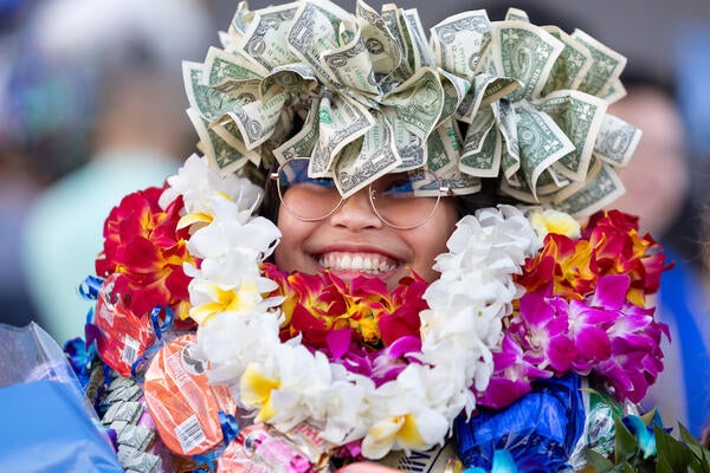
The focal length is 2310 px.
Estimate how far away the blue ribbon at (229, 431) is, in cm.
161.3
